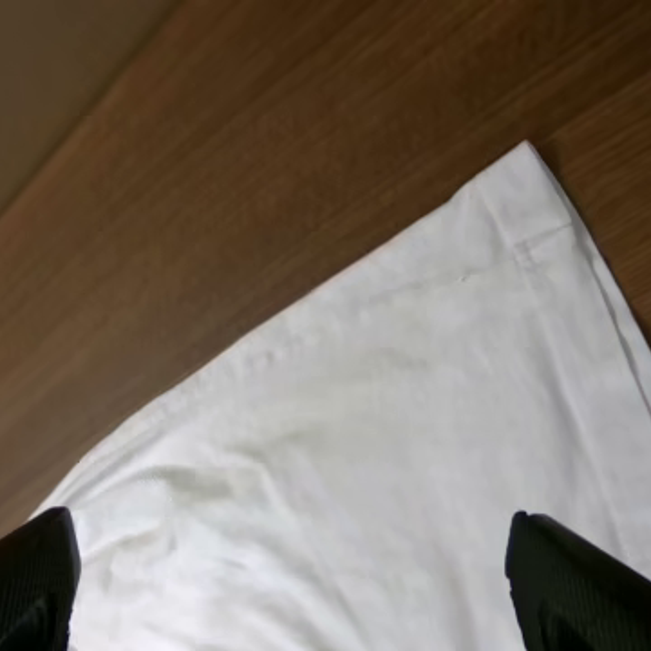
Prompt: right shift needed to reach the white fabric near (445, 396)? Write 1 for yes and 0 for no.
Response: 1

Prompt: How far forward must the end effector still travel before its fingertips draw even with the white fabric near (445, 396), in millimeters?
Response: The forward distance from the fingertips along the gripper's axis to the white fabric near (445, 396) is 148 mm.

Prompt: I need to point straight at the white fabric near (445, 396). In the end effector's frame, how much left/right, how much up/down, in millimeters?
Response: To line the gripper up with the white fabric near (445, 396) in its own frame, it should move 60 mm to the right and 64 mm down.

